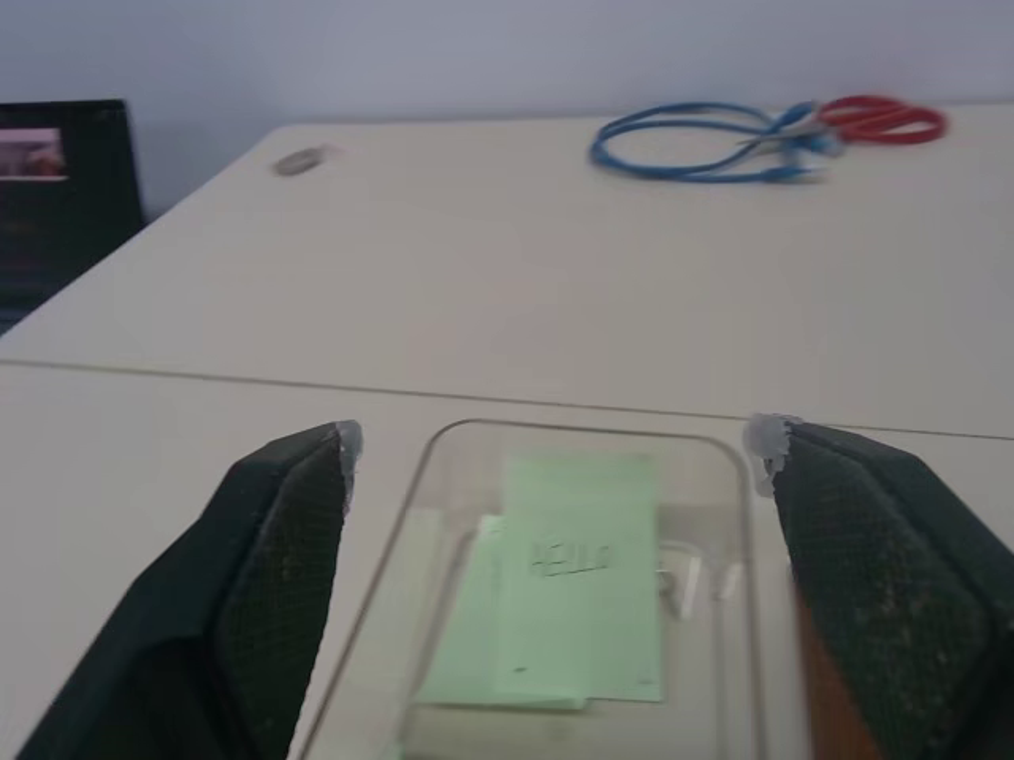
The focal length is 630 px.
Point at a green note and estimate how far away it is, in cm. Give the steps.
Position in the image: (579, 594)
Edges: (503, 577), (655, 577)
Apparent span = 655 - 503 = 152 px
Actual span ≈ 5.2 cm
Depth = focal length · actual span / apparent span = 630 · 5.2 / 152 = 21.6 cm
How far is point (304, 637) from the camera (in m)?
0.08
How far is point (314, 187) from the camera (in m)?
0.52
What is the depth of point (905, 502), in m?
0.07
